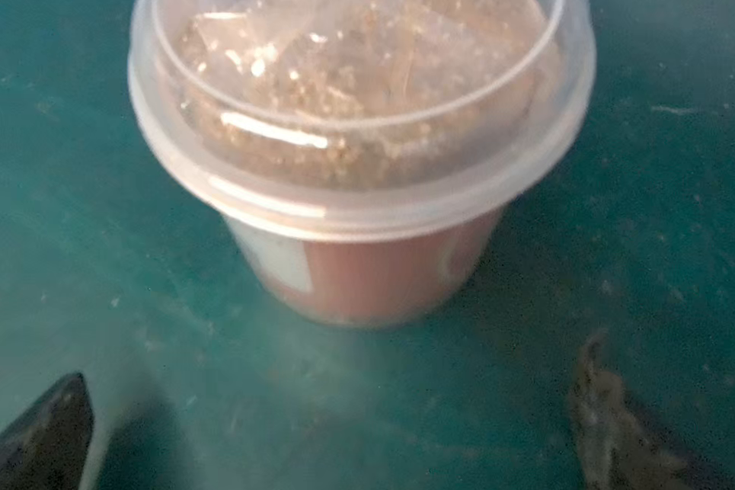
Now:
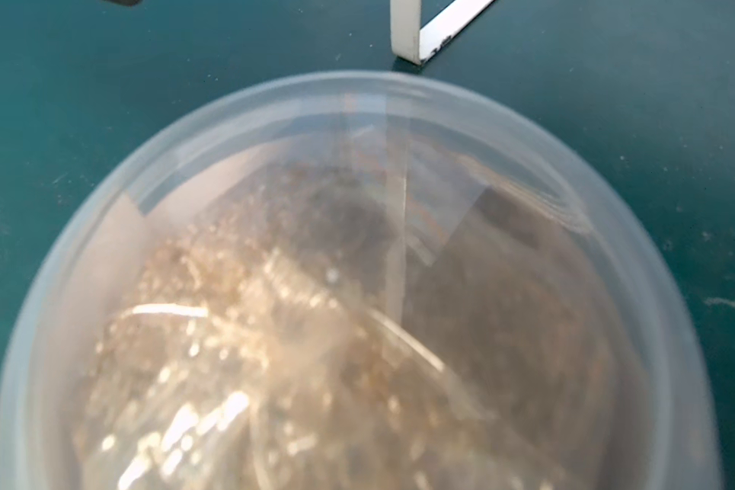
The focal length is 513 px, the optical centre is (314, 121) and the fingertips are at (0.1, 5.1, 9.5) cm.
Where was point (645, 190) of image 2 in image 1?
[615, 33]
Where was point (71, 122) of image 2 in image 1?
out of view
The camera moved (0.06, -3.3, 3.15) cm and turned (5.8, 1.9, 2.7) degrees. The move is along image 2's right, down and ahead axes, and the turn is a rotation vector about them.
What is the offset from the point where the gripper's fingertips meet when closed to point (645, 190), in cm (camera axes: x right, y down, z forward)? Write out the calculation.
Same point in image 1: (615, 33)
Lens distortion: small, but non-square pixels can throw off triangulation
Estimated depth: about 14.9 cm
Right of the camera = (x - centre x) * depth / focal length = (645 - 314) * 14.9 / 513 = 9.6 cm
Down from the camera = (y - centre y) * depth / focal length = (190 - 121) * 14.9 / 513 = 2.0 cm
Offset = (right, down, depth) - fingertips = (9.6, 2.0, 14.9) - (0.1, 5.1, 9.5) = (9.5, -3.1, 5.4) cm
Between the fingers? no
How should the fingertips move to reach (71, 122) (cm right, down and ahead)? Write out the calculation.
Same point in image 1: out of view, so can't triangulate
Estimated depth: about 19.4 cm
Right of the camera = (x - centre x) * depth / focal length = (71 - 314) * 19.4 / 513 = -9.2 cm
Down from the camera = (y - centre y) * depth / focal length = (122 - 121) * 19.4 / 513 = 0.0 cm
Offset = (right, down, depth) - fingertips = (-9.2, 0.0, 19.4) - (0.1, 5.1, 9.5) = (-9.3, -5.1, 9.9) cm
Between the fingers? no
